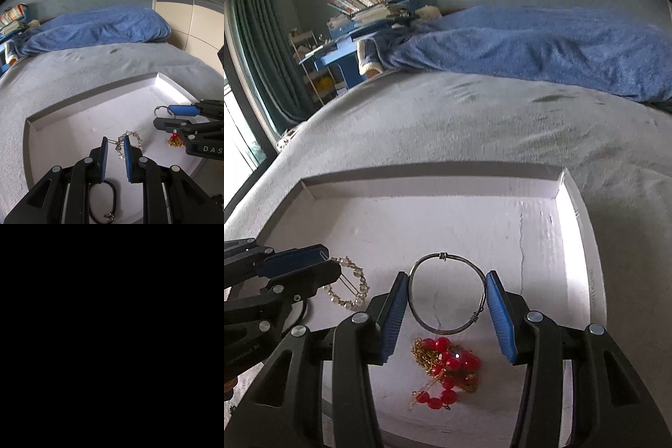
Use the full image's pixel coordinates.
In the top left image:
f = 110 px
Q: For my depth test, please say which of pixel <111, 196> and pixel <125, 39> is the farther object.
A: Farther: pixel <125, 39>
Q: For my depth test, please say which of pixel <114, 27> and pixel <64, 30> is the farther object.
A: Farther: pixel <114, 27>
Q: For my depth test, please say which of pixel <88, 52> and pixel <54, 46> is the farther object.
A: Farther: pixel <54, 46>
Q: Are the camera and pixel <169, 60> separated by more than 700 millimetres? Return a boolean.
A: False
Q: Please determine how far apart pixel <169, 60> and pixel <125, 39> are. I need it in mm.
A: Looks like 426 millimetres.
